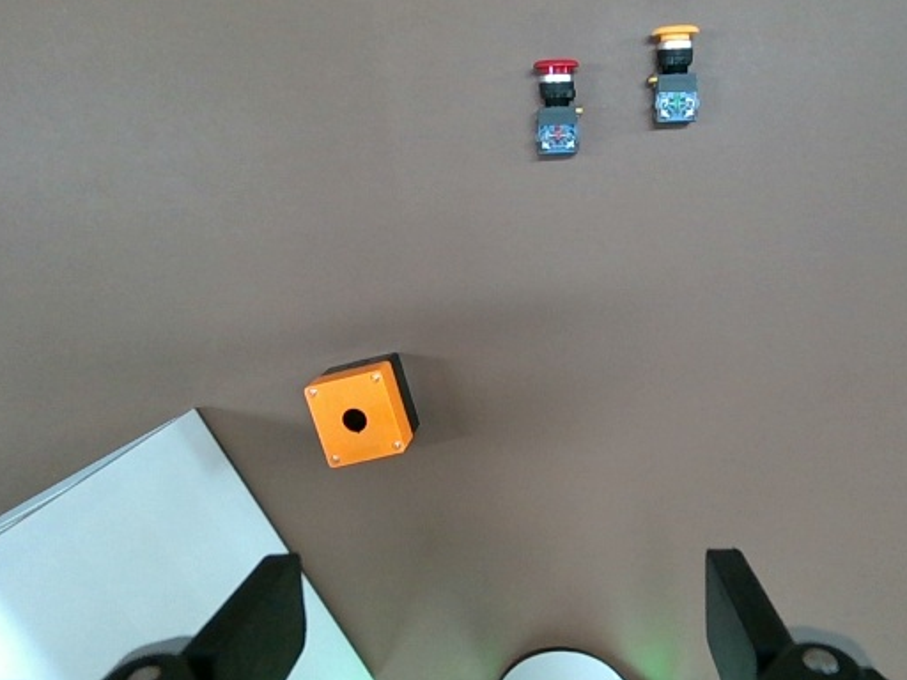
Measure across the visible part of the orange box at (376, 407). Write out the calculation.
Actual size ≈ 8.4 cm
Edges: (316, 426), (409, 397)
Apparent size = √((409 - 316)² + (426 - 397)²) = 97 px
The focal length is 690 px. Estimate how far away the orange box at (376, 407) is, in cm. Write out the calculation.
Distance = focal length × actual size / apparent size = 690 × 8.4 / 97 = 59.8 cm
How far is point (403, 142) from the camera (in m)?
0.607
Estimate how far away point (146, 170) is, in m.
0.619
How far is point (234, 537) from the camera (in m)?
0.622
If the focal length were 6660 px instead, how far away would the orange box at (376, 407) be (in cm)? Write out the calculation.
Distance = focal length × actual size / apparent size = 6660 × 8.4 / 97 = 576.7 cm
